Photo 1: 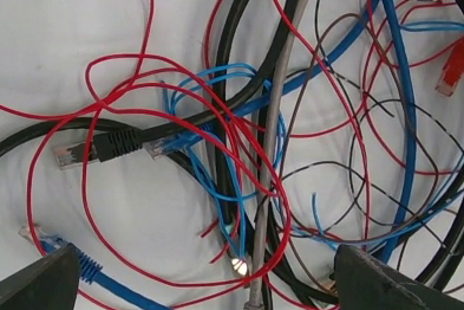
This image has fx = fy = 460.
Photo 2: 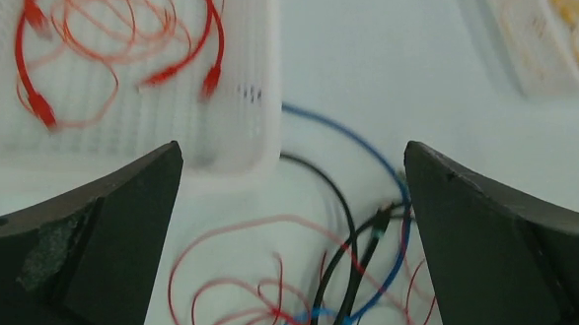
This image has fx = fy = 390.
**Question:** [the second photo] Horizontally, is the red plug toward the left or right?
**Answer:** Left.

